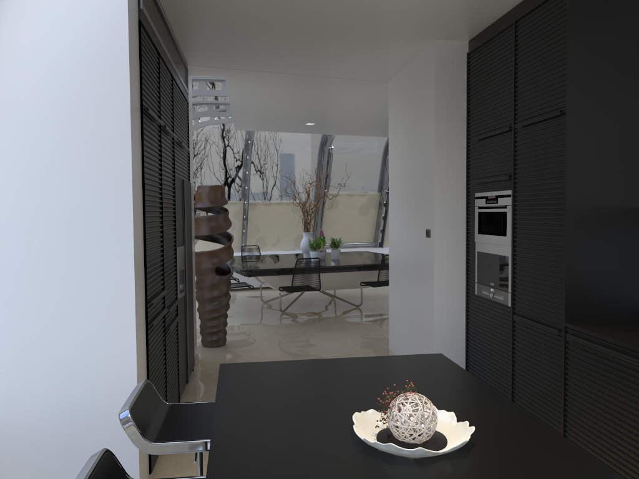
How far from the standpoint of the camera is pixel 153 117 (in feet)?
10.9

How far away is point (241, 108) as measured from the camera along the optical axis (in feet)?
24.1

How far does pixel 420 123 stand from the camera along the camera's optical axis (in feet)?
16.0

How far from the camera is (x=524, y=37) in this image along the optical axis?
12.0 ft

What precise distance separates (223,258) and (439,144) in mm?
2794

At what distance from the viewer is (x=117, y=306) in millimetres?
2778

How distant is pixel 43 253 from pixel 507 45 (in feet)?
10.6

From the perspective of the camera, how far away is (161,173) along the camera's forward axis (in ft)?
11.8

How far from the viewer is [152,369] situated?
3.20 metres

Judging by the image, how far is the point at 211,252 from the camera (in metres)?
6.07

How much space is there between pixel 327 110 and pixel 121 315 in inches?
211

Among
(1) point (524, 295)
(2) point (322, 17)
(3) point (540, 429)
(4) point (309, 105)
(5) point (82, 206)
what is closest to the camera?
(3) point (540, 429)

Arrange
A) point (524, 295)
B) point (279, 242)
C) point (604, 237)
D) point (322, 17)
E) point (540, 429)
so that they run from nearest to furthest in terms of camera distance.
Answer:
point (540, 429), point (604, 237), point (524, 295), point (322, 17), point (279, 242)

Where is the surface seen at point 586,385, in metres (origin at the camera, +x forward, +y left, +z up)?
(3.04, -1.47, -0.80)

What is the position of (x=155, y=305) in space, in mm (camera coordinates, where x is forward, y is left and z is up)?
(3346, 994, -402)

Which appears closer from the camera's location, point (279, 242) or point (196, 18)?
point (196, 18)

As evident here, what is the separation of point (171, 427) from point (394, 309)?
4.08m

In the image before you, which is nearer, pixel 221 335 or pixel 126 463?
pixel 126 463

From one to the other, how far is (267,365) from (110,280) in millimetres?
969

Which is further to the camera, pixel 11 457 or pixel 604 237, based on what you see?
pixel 604 237

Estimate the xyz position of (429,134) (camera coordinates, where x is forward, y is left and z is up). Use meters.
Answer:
(4.64, -0.92, 0.88)

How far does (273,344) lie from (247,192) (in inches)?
193

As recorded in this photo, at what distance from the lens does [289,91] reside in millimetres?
6373
